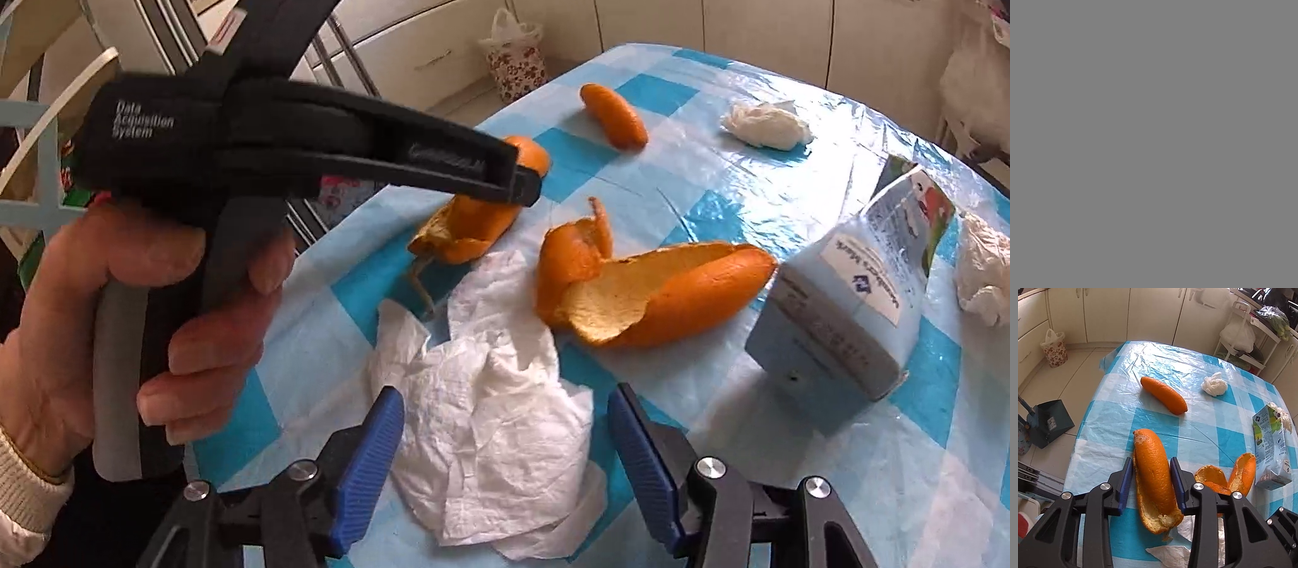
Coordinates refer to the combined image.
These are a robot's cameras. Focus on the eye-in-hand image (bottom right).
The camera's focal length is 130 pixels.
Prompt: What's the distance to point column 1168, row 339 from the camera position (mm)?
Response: About 866 millimetres.

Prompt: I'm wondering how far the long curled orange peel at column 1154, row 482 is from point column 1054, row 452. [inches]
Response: Straight line: 24.6 inches.

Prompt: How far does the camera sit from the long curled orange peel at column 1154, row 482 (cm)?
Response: I'd say 10.1 centimetres.

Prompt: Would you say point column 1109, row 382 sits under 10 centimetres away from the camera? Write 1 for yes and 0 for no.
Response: 0

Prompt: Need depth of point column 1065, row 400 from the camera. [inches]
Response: It's roughly 25.3 inches from the lens.

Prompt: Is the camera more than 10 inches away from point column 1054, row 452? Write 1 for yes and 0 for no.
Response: 1

